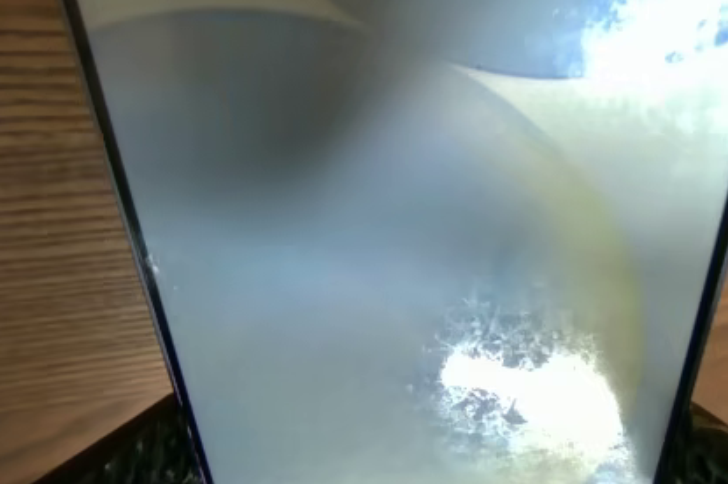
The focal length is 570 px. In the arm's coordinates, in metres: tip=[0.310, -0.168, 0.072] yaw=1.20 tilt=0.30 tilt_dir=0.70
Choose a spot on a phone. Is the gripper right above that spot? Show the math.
Phone: at (430, 100)
Where the gripper would land: (435, 427)
Offset right in the picture ≈ -0.001 m
Offset up in the picture ≈ 0.058 m
Picture right, in the arm's axes = (cos(yaw), sin(yaw)) = (cos(1.20), sin(1.20)) = (0.362, 0.932)
Picture up, in the arm's axes = (-sin(yaw), cos(yaw)) = (-0.932, 0.362)
Move = offset right × picture right + offset up × picture up = -0.001 × (0.362, 0.932) + 0.058 × (-0.932, 0.362) = (-0.054, 0.020) m
New position = tip + move = (0.310, -0.168) + (-0.054, 0.020) = (0.256, -0.148) m
Length of the move = √((-0.054)² + 0.020²) = 0.058 m
Lined up (within 0.02 m)? 0.058 ≥ 0.02, so no
